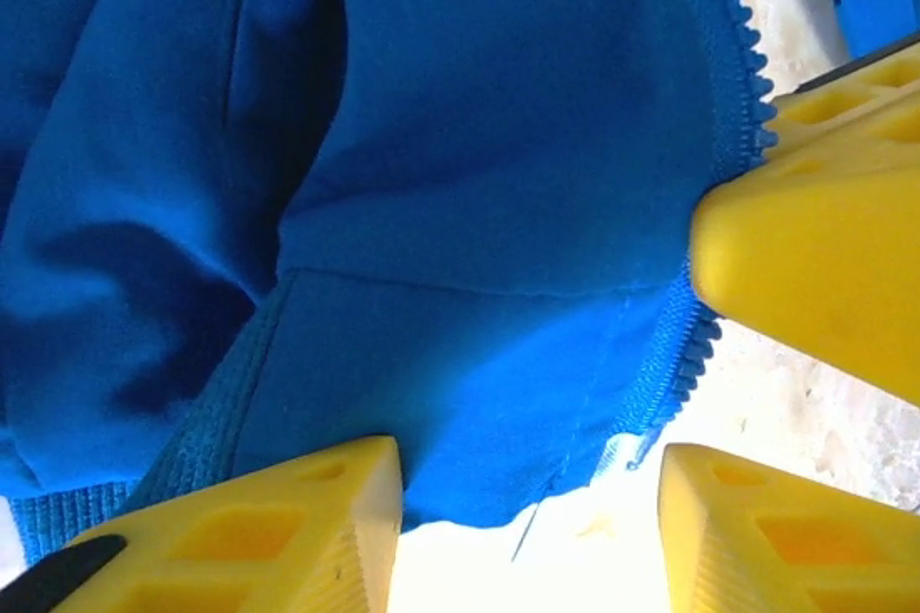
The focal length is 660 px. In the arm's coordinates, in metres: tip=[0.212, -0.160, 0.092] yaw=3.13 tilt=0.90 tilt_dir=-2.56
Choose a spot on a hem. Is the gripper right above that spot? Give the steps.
Hem: pixel (486, 429)
Where the gripper would land: (472, 453)
Error right in the image ≈ 0.001 m
Error up in the image ≈ 0.004 m
Image right, in the arm's axes = (cos(yaw), sin(yaw)) = (cos(3.13), sin(3.13)) = (-1.000, 0.012)
Image up, in the arm's axes = (-sin(yaw), cos(yaw)) = (-0.012, -1.000)
Move = error right × image right + error up × image up = 0.001 × (-1.000, 0.012) + 0.004 × (-0.012, -1.000) = (-0.001, -0.004) m
Target = tip + move = (0.212, -0.160) + (-0.001, -0.004) = (0.211, -0.164) m
Distance to move = √((-0.001)² + (-0.004)²) = 0.004 m
Lined up (within 0.02 m)? 0.004 < 0.02, so yes
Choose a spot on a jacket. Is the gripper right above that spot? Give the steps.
Jacket: pixel (470, 128)
Where the gripper would land: (472, 453)
Error right in the image ≈ -0.005 m
Error up in the image ≈ 0.050 m
Image right, in the arm's axes = (cos(yaw), sin(yaw)) = (cos(3.13), sin(3.13)) = (-1.000, 0.012)
Image up, in the arm's axes = (-sin(yaw), cos(yaw)) = (-0.012, -1.000)
Move = error right × image right + error up × image up = -0.005 × (-1.000, 0.012) + 0.050 × (-0.012, -1.000) = (0.004, -0.050) m
Target = tip + move = (0.212, -0.160) + (0.004, -0.050) = (0.216, -0.210) m
Distance to move = √(0.004² + (-0.050)²) = 0.050 m
Lined up (within 0.02 m)? 0.050 ≥ 0.02, so no
